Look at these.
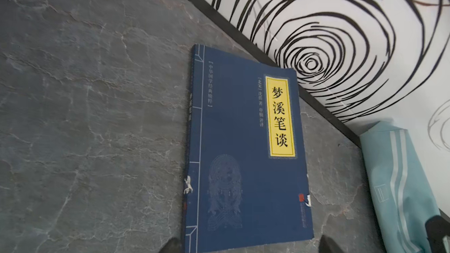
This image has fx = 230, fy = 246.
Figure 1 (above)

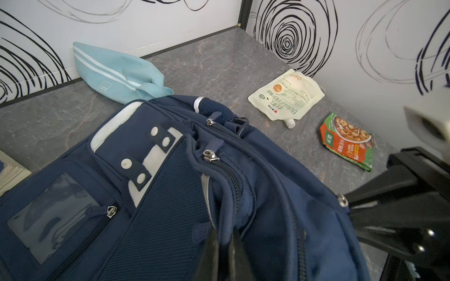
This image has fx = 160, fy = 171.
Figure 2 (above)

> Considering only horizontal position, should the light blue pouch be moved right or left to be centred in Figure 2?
Right
